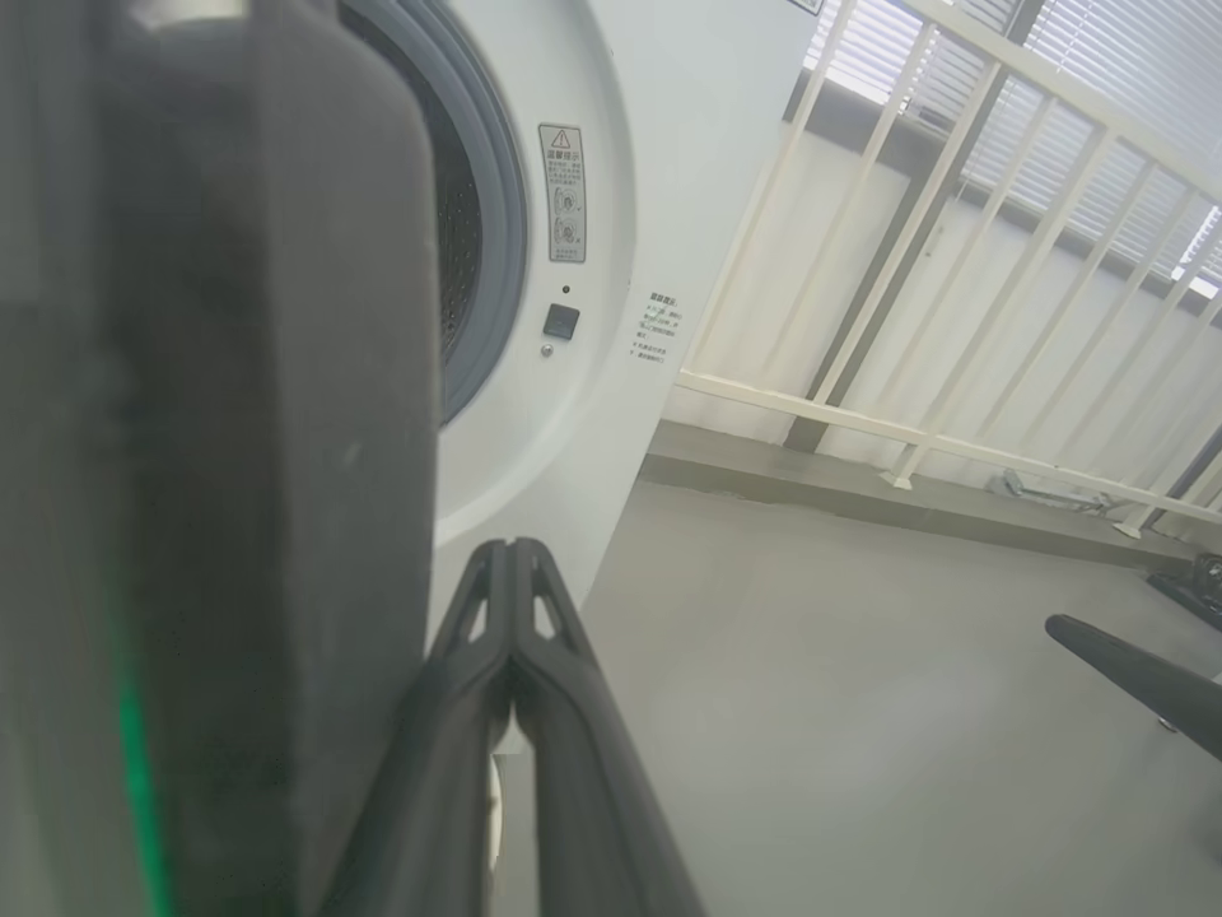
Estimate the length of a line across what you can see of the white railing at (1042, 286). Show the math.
True size: about 81.8 cm
Edges: (962, 457), (1123, 115)
Apparent size = sqrt((1123 - 962)^2 + (457 - 115)^2) = 378 px
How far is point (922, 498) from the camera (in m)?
1.683
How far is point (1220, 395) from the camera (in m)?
1.700
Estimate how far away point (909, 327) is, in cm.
149.7
